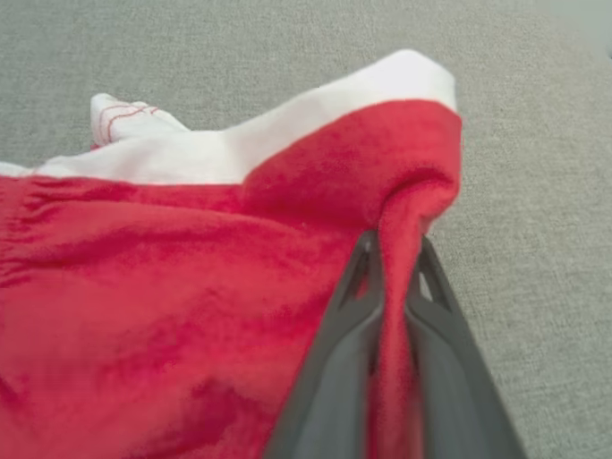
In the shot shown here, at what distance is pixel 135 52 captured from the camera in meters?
0.237

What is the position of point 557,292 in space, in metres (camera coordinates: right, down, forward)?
(0.097, 0.025, 0.159)

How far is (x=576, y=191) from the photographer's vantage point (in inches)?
7.44

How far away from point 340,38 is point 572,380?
8.47 inches

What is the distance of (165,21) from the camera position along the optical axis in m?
0.257

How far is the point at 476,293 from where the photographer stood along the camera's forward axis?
0.518ft

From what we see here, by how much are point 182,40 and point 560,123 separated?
210 millimetres

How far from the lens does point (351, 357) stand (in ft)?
0.231

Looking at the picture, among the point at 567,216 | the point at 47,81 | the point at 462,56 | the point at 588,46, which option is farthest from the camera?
the point at 588,46

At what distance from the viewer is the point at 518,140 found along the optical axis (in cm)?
20.8

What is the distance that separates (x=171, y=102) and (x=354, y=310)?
6.74 inches

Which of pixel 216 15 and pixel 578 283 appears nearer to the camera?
pixel 578 283

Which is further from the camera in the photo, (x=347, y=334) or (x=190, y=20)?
(x=190, y=20)

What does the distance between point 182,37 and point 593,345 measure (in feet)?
0.810

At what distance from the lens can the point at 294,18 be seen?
268 millimetres

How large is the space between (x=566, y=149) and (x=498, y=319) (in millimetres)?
110

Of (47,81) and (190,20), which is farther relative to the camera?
(190,20)

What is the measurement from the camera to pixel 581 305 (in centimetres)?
15.5

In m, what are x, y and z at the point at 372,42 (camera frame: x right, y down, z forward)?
(0.040, -0.112, 0.256)

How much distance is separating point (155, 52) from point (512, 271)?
8.09 inches

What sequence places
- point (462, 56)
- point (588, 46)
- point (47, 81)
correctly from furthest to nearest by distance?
point (588, 46) → point (462, 56) → point (47, 81)

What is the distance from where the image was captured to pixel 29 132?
0.659 feet

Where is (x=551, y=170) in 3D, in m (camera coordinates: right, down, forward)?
(0.118, -0.028, 0.196)
